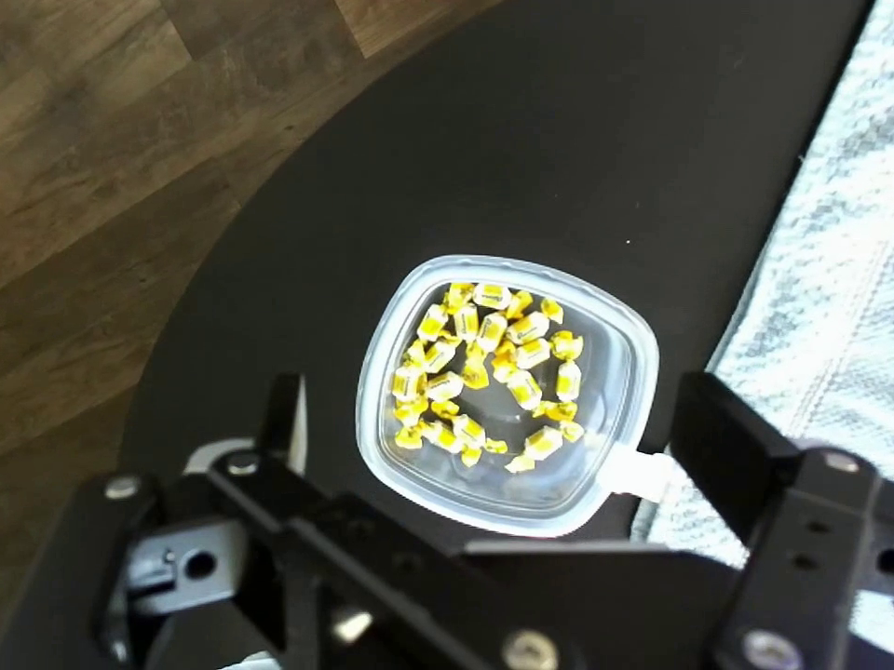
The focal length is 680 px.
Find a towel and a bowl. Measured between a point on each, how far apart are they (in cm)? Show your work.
Towel: at (864, 307), depth ≈ 41.7 cm
Bowl: at (373, 386), depth ≈ 43.7 cm
Offset across the image ≈ 30.3 cm
Depth offset = 43.7 − 41.7 = 2.0 cm
Straight-line distance = √(offset across the image² + depth offset²) = √(30.3² + 2.0²) = 30.4 cm
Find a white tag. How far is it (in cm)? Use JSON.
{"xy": [640, 474], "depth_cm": 46.9}
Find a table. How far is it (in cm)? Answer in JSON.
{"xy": [250, 307], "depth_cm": 50.1}
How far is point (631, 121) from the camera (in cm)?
42.2
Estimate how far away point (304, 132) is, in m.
1.23
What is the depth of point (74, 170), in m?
1.33
